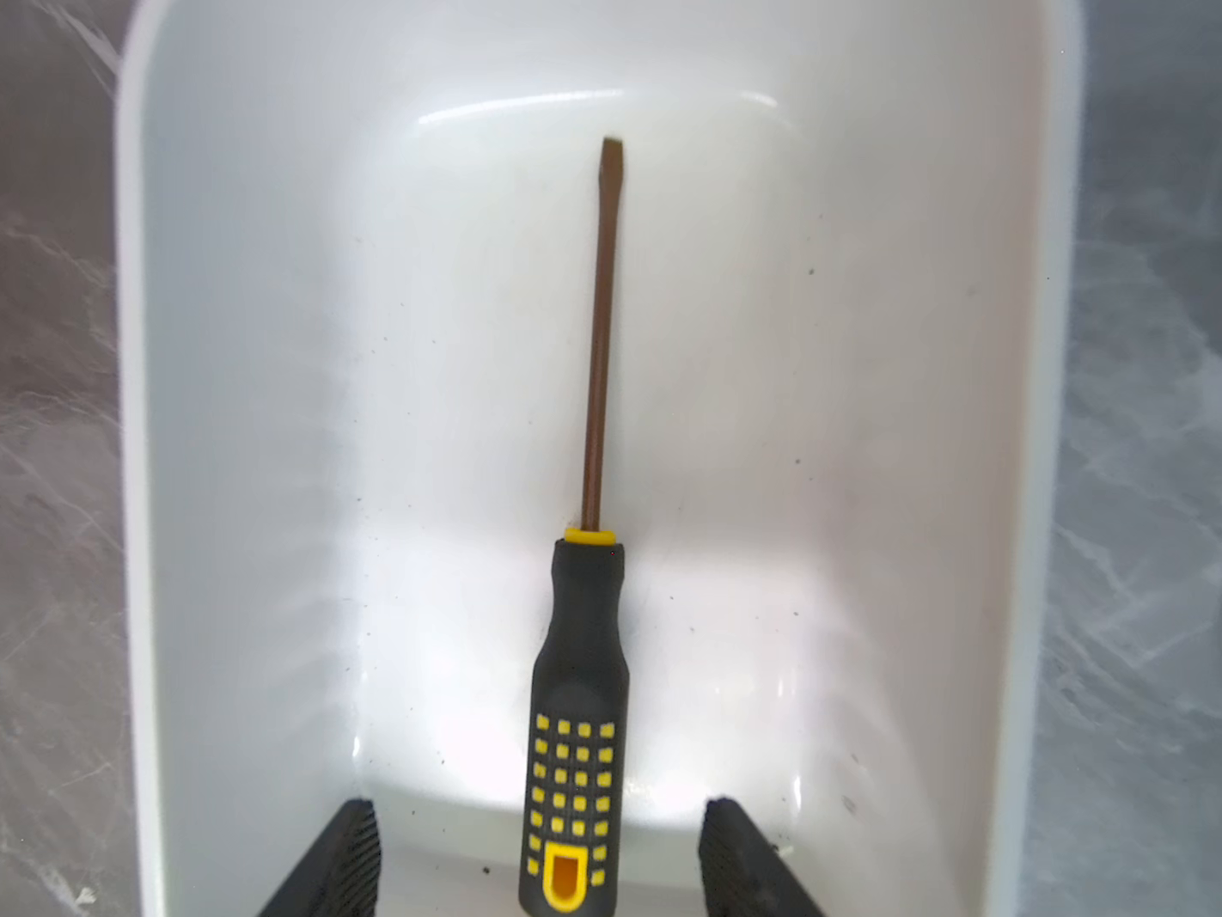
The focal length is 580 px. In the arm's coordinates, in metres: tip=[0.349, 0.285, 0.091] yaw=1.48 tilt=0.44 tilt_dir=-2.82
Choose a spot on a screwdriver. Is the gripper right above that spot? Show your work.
Screwdriver: at (578, 685)
Going straight down, the gripper lands at: (582, 705)
Offset right in the image ≈ -0.001 m
Offset up in the image ≈ 0.004 m
Image right, in the arm's axes = (cos(yaw), sin(yaw)) = (cos(1.48), sin(1.48)) = (0.091, 0.996)
Image up, in the arm's axes = (-sin(yaw), cos(yaw)) = (-0.996, 0.091)
Move = offset right × image right + offset up × image up = -0.001 × (0.091, 0.996) + 0.004 × (-0.996, 0.091) = (-0.004, -0.001) m
Target = tip + move = (0.349, 0.285) + (-0.004, -0.001) = (0.345, 0.284) m
Distance to move = √((-0.004)² + (-0.001)²) = 0.004 m
Lined up (within 0.02 m)? 0.004 < 0.02, so yes
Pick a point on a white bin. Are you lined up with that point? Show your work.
White bin: at (360, 152)
Going straight down, the gripper lands at: (582, 705)
Offset right in the image ≈ -0.065 m
Offset up in the image ≈ 0.136 m
Image right, in the arm's axes = (cos(yaw), sin(yaw)) = (cos(1.48), sin(1.48)) = (0.091, 0.996)
Image up, in the arm's axes = (-sin(yaw), cos(yaw)) = (-0.996, 0.091)
Move = offset right × image right + offset up × image up = -0.065 × (0.091, 0.996) + 0.136 × (-0.996, 0.091) = (-0.141, -0.052) m
Target = tip + move = (0.349, 0.285) + (-0.141, -0.052) = (0.208, 0.233) m
Distance to move = √((-0.141)² + (-0.052)²) = 0.150 m
Lined up (within 0.02 m)? 0.150 ≥ 0.02, so no
